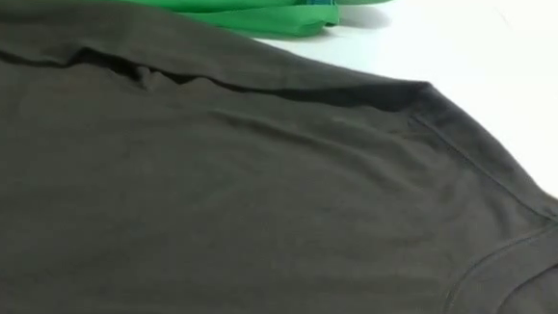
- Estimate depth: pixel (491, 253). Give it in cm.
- Somewhere near 42.0 cm.
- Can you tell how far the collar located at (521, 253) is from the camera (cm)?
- 42.3 cm.
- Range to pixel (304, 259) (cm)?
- 39.4 cm from the camera.
